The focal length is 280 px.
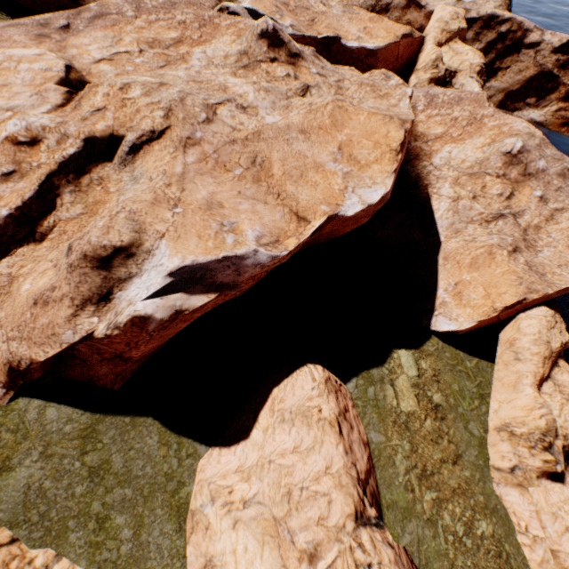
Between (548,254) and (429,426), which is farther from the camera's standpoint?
(548,254)

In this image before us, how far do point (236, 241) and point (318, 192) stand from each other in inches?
253

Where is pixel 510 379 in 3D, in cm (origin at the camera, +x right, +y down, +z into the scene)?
(1596, 668, 2006)

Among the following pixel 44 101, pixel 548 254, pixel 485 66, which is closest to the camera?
pixel 44 101

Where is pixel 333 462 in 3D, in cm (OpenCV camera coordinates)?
(235, 848, 1353)

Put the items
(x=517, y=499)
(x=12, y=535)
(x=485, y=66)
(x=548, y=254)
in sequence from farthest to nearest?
1. (x=485, y=66)
2. (x=548, y=254)
3. (x=517, y=499)
4. (x=12, y=535)

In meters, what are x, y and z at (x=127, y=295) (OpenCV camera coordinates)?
(-6.92, 0.49, 12.55)

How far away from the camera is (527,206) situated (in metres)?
26.7

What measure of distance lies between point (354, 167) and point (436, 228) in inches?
492

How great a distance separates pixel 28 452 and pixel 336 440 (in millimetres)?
13770

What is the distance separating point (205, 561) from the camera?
11.6 meters

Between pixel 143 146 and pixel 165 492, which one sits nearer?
pixel 165 492

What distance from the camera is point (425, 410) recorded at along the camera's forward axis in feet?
63.8

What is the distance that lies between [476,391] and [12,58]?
4352cm

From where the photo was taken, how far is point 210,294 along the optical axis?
13578 millimetres

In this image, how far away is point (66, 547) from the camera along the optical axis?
36.9 ft

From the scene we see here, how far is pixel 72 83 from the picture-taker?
860 inches

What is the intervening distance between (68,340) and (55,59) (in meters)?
24.1

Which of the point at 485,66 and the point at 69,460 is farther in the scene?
the point at 485,66

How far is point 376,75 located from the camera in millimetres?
32000

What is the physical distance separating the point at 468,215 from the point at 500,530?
2365 cm

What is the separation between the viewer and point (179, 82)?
22.5 m

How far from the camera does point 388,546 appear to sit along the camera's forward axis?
12.1 metres
